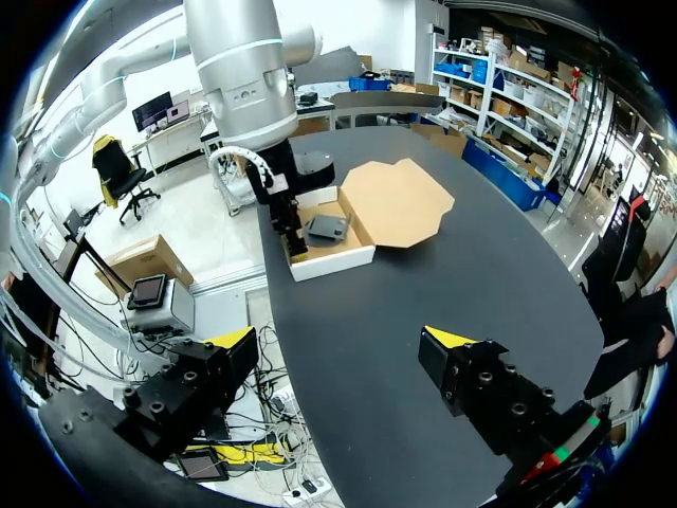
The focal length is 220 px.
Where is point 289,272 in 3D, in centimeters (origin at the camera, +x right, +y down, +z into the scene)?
(-9.0, 3.1, 38.4)

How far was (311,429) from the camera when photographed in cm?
22.2

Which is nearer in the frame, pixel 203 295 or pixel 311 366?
pixel 311 366

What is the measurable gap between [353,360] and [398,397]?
83mm

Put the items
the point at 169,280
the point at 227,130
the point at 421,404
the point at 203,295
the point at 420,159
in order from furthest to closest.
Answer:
the point at 203,295
the point at 169,280
the point at 420,159
the point at 421,404
the point at 227,130

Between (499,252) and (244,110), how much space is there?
525mm

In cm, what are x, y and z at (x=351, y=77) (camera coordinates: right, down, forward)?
(12.4, -200.4, 194.3)

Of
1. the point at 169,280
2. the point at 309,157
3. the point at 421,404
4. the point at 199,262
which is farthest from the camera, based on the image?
the point at 199,262

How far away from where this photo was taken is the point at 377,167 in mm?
518

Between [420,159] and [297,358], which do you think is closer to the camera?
[297,358]

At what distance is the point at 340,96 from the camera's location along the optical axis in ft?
5.114

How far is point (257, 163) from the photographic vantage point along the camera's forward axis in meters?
0.219

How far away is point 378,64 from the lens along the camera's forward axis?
2.534 meters

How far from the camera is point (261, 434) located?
670mm

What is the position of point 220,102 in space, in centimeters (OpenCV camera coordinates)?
(-12.9, -16.4, 17.2)

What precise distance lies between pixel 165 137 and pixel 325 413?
3.965 metres

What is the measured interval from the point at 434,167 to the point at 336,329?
59.3cm

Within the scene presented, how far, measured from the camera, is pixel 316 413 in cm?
23.7

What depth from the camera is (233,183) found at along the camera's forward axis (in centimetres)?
162.7

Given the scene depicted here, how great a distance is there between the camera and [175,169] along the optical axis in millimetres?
2597

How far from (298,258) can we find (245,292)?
926 millimetres

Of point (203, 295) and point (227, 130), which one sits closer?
point (227, 130)

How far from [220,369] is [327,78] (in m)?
3.302
